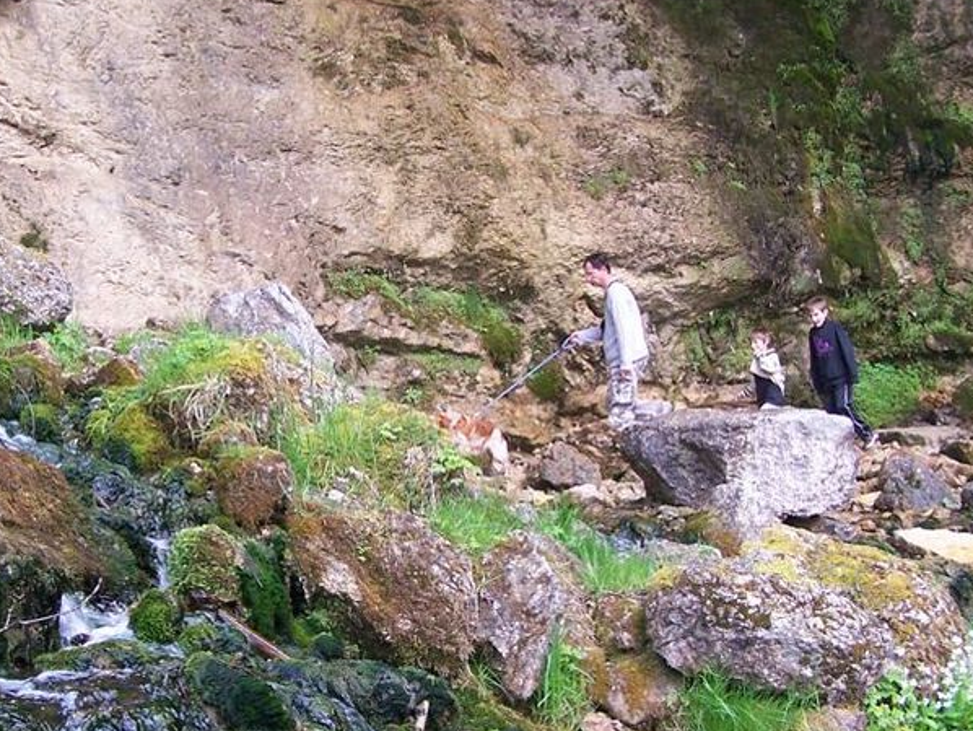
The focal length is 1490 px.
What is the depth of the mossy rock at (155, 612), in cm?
562.9
